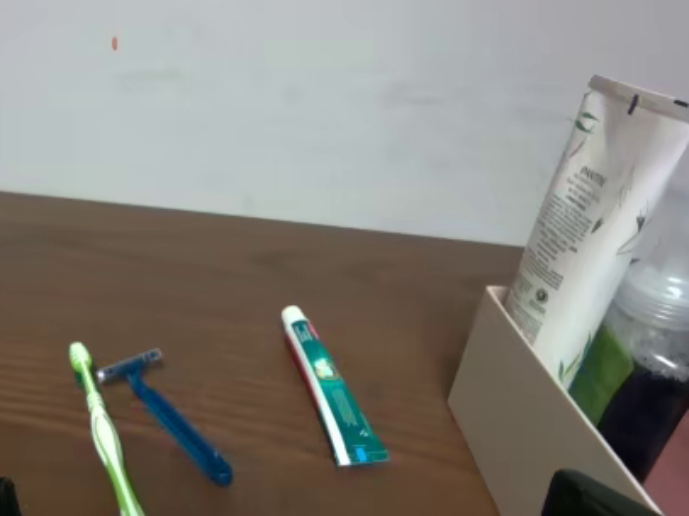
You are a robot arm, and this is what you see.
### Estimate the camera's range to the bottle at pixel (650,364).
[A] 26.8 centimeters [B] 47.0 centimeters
A

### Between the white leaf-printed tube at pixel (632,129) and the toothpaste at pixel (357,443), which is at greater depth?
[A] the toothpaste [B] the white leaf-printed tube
A

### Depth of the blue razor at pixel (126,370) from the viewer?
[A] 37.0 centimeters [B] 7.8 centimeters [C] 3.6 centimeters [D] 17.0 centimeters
A

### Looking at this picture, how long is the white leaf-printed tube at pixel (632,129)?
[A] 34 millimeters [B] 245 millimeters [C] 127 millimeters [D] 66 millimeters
C

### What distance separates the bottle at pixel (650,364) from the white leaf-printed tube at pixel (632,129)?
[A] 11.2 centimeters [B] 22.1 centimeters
A

